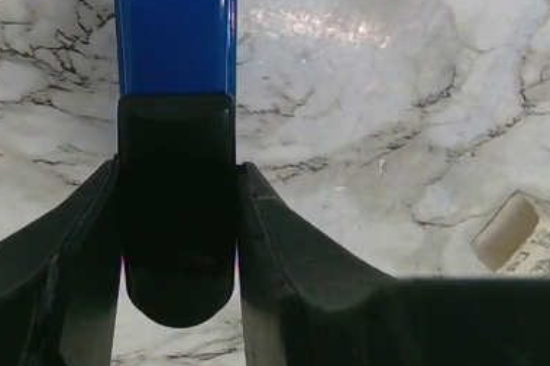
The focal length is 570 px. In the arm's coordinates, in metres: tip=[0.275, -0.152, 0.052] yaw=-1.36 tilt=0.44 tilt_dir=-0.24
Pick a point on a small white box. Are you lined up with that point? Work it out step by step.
Small white box: pixel (534, 239)
Where the gripper would land: (180, 172)
Error right in the picture ≈ 0.143 m
Error up in the picture ≈ -0.066 m
Picture right, in the arm's axes = (cos(yaw), sin(yaw)) = (cos(-1.36), sin(-1.36)) = (0.209, -0.978)
Picture up, in the arm's axes = (-sin(yaw), cos(yaw)) = (0.978, 0.209)
Move = error right * picture right + error up * picture up = 0.143 * (0.209, -0.978) + (-0.066) * (0.978, 0.209) = (-0.035, -0.154) m
Target = tip + move = (0.275, -0.152) + (-0.035, -0.154) = (0.240, -0.306) m
Length of the move = sqrt((-0.035)^2 + (-0.154)^2) = 0.158 m
Lined up (within 0.02 m)? 0.158 >= 0.02, so no
